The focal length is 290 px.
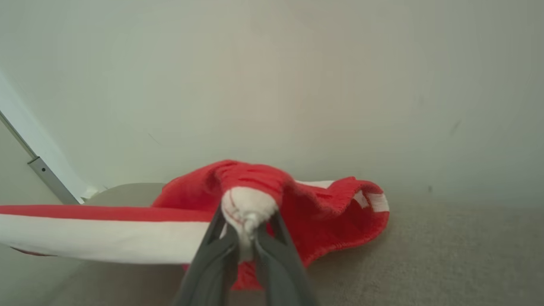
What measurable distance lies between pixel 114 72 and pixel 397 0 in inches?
19.53

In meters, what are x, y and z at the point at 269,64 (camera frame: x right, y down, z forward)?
(-0.004, -0.113, 0.394)

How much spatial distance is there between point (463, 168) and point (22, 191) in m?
1.131

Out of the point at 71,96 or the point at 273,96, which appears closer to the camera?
the point at 273,96

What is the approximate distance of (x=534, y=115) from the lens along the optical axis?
282 millimetres

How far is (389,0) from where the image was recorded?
0.969 feet

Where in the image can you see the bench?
(470,289)

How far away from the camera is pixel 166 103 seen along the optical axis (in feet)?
1.757

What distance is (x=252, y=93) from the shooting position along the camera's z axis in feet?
1.417

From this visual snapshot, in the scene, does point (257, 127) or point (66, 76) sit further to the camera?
point (66, 76)

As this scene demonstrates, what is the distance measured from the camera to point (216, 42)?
1.363ft

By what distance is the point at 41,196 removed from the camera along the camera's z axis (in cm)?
87.9

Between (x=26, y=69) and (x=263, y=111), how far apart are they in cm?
65.2

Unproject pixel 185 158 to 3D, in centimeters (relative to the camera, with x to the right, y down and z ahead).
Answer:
(-18.0, 1.0, 60.0)

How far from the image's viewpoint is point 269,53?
385 millimetres

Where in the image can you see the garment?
(73, 236)

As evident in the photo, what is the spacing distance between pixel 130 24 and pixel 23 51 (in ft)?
1.381

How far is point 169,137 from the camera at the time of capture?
588 millimetres
